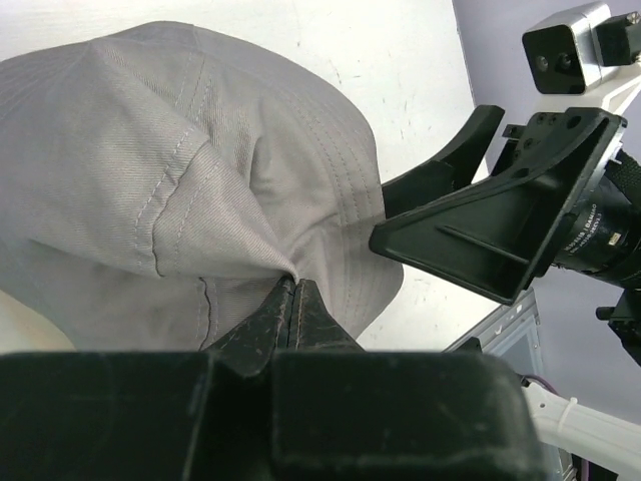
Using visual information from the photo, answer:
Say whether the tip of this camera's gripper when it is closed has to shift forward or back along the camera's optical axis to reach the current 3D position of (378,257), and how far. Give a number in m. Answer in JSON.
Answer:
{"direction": "forward", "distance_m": 0.073}

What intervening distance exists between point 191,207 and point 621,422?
0.543 meters

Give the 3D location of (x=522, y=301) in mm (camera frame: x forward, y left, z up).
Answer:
(801, -429, -117)

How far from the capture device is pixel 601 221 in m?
0.220

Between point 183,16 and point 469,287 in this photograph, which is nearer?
point 469,287

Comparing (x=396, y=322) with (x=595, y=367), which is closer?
(x=396, y=322)

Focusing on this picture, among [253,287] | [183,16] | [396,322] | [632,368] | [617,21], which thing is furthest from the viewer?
[632,368]

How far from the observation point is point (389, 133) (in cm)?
59.2

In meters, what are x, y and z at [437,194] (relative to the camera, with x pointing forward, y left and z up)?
(0.258, -0.082, 0.032)

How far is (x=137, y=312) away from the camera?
0.548ft

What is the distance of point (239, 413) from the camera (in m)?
0.049

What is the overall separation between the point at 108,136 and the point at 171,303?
0.225ft

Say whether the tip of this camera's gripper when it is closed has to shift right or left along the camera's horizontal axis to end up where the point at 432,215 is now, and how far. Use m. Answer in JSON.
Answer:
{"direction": "right", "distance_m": 0.065}

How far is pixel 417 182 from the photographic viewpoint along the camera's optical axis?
0.254 m

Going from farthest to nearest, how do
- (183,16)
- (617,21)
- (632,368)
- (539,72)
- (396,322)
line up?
1. (632,368)
2. (396,322)
3. (183,16)
4. (539,72)
5. (617,21)

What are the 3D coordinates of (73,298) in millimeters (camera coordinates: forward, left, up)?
(170, 105, -24)

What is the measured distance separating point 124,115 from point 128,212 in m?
0.035

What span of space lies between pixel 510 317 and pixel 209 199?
79.3 centimetres

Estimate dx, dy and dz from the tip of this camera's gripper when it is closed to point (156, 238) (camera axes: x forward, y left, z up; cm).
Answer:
(-1.8, 4.7, 1.9)

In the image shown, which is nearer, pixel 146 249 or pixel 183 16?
pixel 146 249

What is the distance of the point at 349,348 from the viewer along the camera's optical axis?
82 mm

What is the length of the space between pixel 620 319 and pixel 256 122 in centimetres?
26.3

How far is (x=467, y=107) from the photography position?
2.254 feet

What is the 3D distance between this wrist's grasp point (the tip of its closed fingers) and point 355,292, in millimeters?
78

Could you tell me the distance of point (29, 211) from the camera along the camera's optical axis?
0.461 feet

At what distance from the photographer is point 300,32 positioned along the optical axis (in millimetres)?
505

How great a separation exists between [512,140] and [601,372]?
0.747 metres
